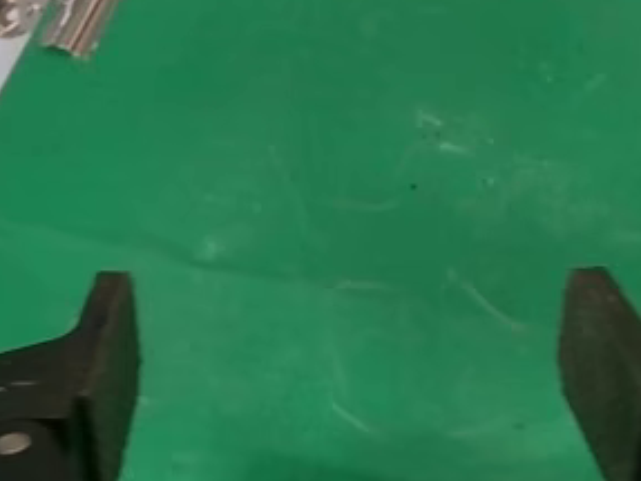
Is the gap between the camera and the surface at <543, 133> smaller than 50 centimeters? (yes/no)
Yes
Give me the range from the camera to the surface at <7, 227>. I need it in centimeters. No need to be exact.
30 centimeters
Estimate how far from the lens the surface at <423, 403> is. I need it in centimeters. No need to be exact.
26 centimeters
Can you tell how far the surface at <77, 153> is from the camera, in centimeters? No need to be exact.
31 centimeters
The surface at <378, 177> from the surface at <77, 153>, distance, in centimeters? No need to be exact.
10 centimeters
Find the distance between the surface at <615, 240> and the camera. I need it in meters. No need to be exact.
0.29 meters
